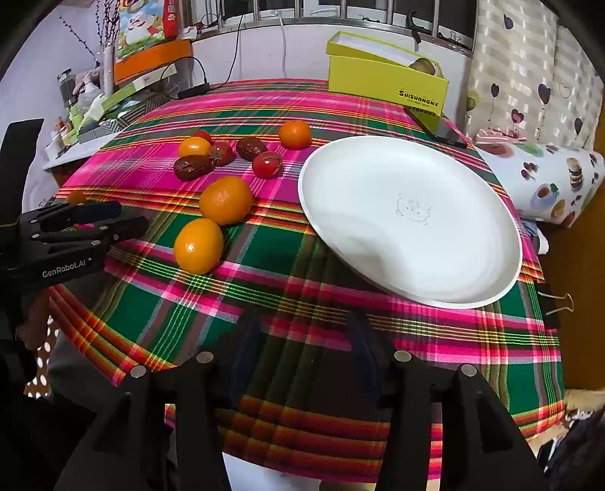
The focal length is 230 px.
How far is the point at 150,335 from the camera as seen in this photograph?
115 mm

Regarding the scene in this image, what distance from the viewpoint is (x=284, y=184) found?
202mm

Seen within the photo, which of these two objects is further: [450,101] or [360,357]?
[450,101]

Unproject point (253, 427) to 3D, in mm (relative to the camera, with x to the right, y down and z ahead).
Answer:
(-23, 84, 87)

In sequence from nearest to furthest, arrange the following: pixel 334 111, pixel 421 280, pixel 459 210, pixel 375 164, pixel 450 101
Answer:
pixel 421 280 → pixel 459 210 → pixel 375 164 → pixel 334 111 → pixel 450 101

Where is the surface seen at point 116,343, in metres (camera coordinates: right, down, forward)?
(-0.121, 0.059, 0.108)

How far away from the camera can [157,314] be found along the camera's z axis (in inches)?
4.92

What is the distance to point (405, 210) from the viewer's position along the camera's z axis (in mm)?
174

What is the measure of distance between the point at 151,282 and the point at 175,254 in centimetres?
3.5

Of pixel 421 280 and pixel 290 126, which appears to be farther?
pixel 290 126

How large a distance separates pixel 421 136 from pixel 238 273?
0.33 m

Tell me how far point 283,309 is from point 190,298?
0.198 feet

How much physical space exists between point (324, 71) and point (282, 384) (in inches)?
31.13

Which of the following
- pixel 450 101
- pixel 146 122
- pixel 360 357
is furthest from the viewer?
pixel 450 101

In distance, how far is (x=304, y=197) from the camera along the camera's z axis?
0.485 feet

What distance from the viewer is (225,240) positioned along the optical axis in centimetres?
16.3

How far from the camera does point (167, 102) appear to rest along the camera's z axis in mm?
528

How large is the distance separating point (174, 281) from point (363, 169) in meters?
0.19

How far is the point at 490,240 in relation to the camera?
152 mm

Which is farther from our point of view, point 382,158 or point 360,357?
point 382,158

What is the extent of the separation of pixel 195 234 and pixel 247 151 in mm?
130

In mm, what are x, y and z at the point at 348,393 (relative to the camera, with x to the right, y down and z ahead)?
(24, 70, 99)

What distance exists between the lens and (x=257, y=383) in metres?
0.10
